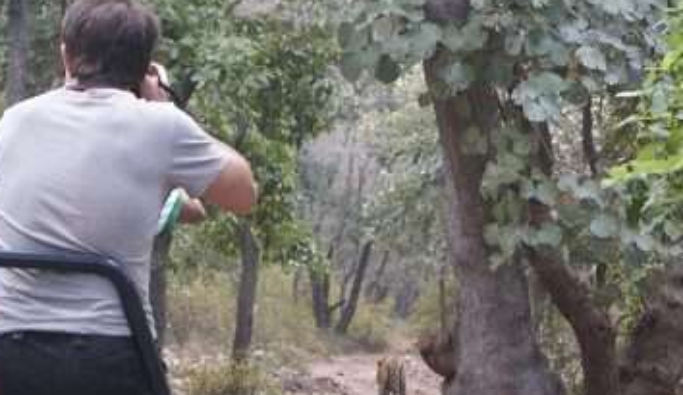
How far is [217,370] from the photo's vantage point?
2202cm

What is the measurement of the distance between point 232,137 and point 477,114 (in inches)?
404

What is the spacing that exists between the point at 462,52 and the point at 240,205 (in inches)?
108

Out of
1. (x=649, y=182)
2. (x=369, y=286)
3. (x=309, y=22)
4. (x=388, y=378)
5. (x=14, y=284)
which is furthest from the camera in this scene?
(x=369, y=286)

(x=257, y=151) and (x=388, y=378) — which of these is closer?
(x=257, y=151)

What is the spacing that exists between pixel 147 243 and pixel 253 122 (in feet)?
45.2

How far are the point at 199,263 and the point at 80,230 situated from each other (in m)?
20.2

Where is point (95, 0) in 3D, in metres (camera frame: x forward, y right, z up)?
(3.90, -0.50, 0.40)

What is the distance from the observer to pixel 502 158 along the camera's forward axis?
6.76 metres

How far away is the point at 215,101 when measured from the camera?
16.3m

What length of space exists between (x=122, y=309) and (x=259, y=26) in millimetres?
13848

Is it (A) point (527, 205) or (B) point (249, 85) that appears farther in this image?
(B) point (249, 85)

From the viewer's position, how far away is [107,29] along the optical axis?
389 cm

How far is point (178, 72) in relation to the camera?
1626cm

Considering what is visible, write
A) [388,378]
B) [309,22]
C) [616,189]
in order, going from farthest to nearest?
[388,378]
[309,22]
[616,189]

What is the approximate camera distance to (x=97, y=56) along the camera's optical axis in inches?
153

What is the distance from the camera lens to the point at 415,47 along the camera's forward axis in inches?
254

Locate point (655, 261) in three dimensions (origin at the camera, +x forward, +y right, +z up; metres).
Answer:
(7.52, 1.20, -0.24)

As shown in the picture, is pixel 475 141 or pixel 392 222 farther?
pixel 392 222

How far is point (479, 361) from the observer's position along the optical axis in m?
7.88

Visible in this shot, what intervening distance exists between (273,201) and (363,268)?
18.2 meters

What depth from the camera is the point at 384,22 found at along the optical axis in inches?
257

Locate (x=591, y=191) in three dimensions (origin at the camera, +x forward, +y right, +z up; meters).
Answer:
(6.49, 0.83, 0.02)
